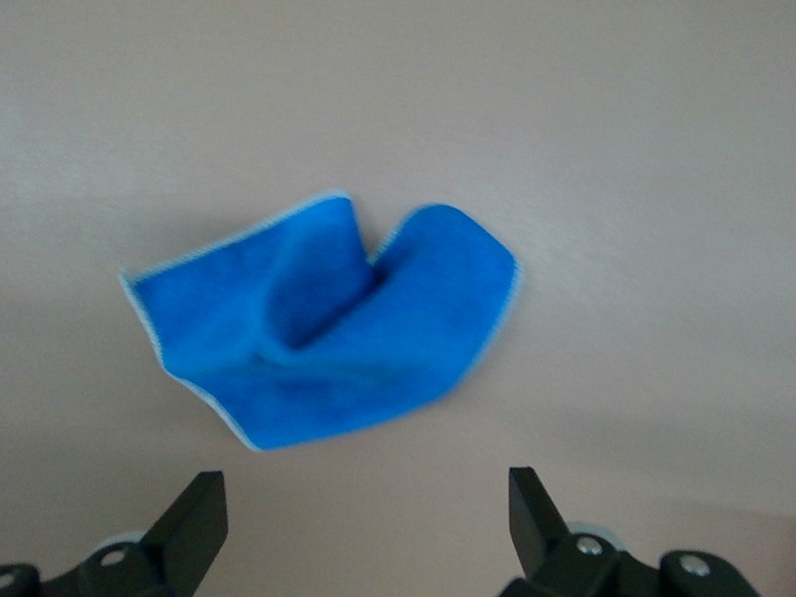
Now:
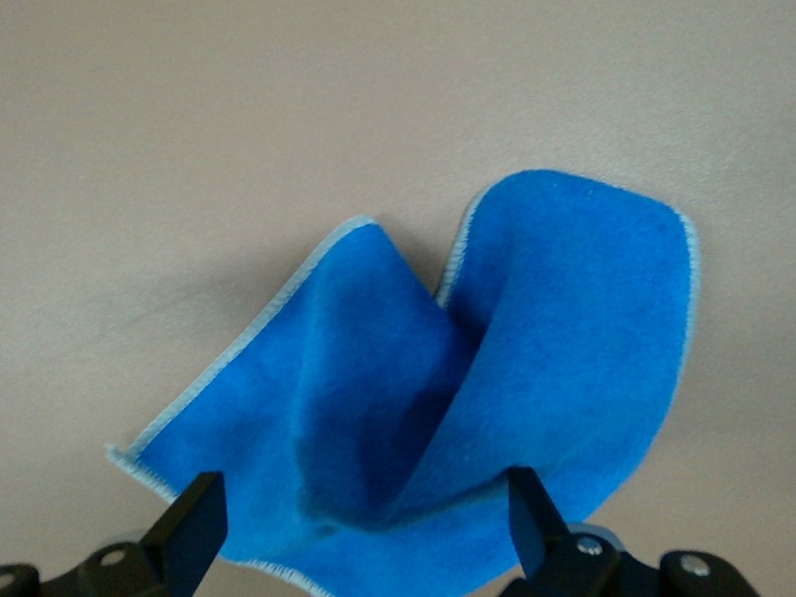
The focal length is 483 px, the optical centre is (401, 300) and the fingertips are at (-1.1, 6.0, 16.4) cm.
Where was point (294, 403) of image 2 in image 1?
[264, 281]
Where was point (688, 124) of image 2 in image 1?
[545, 218]
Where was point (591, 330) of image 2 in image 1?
[443, 304]
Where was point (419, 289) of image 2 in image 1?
[360, 247]
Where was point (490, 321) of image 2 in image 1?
[391, 276]
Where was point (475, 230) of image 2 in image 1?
[405, 227]
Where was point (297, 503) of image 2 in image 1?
[245, 337]
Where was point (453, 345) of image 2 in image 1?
[367, 285]
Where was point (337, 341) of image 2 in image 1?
[302, 257]
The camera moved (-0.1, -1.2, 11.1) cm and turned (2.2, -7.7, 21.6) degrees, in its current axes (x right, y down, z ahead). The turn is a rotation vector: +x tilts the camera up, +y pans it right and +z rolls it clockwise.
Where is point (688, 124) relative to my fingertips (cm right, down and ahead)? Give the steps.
Same point in image 1: (545, 218)
Lens distortion: small
Corrected for the turn = (545, 218) rotated by (-2.2, 7.7, -21.6) degrees = (577, 172)
Disparity in x = 577 - 688 = -111 px
Pixels from centre = 577 - 401 = 176 px
Depth = (focal length * move right - pixels from centre * move ahead) / disparity = (483 * (-0.1) - 176 * 11.1) / (-111) = (-48.3 - 1953.6) / (-111) = -2001.9 / (-111) = 18.0 cm
Right of the camera = (x - centre x) * depth / focal length = (688 - 401) * 18.0 / 483 = 10.7 cm
Down from the camera = (y - centre y) * depth / focal length = (124 - 300) * 18.0 / 483 = -6.6 cm
Offset = (right, down, depth) - fingertips = (10.7, -6.6, 18.0) - (-1.1, 6.0, 16.4) = (11.8, -12.6, 1.6) cm
Would the fingertips close on that exact spot? no
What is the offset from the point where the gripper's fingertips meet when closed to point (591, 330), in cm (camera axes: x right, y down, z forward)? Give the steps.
Same point in image 1: (443, 304)
Lens distortion: small
Corrected for the turn = (443, 304) rotated by (-2.2, 7.7, -21.6) degrees = (510, 294)
Disparity in x = 510 - 591 = -81 px
Pixels from centre = 510 - 401 = 109 px
Depth = (focal length * move right - pixels from centre * move ahead) / disparity = (483 * (-0.1) - 109 * 11.1) / (-81) = (-48.3 - 1209.9) / (-81) = -1258.2 / (-81) = 15.5 cm
Right of the camera = (x - centre x) * depth / focal length = (591 - 401) * 15.5 / 483 = 6.1 cm
Down from the camera = (y - centre y) * depth / focal length = (330 - 300) * 15.5 / 483 = 1.0 cm
Offset = (right, down, depth) - fingertips = (6.1, 1.0, 15.5) - (-1.1, 6.0, 16.4) = (7.2, -5.0, -0.9) cm
Would the fingertips close on that exact spot? no
